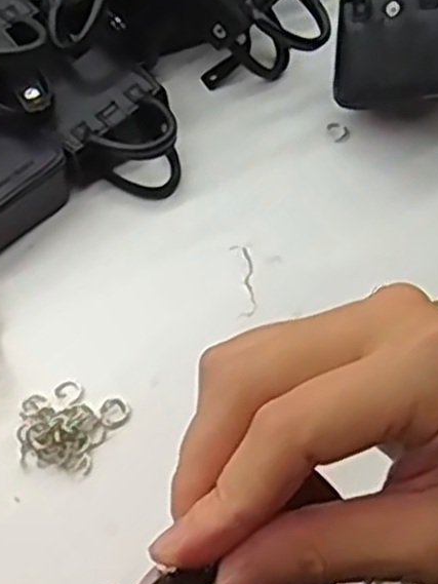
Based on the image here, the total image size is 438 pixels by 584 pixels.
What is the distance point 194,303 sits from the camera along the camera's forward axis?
41.6 cm

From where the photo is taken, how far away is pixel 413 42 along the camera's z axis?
16.48 inches

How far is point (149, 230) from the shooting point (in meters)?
0.438

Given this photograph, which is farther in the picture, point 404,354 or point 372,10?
point 372,10

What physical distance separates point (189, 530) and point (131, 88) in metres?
0.308

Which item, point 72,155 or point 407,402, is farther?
point 72,155

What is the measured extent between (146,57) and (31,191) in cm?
11.5

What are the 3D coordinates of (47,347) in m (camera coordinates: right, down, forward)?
(-0.085, 0.027, 0.405)

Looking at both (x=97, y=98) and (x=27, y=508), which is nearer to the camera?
(x=27, y=508)

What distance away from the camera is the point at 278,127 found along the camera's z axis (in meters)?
0.472

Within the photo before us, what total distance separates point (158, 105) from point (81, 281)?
0.105 metres

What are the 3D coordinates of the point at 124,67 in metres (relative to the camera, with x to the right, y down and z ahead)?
(-0.055, -0.131, 0.466)

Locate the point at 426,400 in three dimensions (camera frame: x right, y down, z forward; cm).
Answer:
(4.7, 2.4, 18.7)

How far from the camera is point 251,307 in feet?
1.367

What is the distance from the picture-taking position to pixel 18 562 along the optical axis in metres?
0.362

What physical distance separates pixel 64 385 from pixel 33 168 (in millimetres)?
113

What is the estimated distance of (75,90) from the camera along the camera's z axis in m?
0.462

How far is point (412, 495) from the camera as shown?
19.9cm

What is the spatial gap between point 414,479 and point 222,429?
0.048 m

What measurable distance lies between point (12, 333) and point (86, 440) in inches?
2.69

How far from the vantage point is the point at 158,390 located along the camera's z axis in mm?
394

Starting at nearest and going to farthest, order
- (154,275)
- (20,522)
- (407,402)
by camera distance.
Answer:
(407,402)
(20,522)
(154,275)

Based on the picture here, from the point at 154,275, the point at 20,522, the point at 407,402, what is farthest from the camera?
the point at 154,275
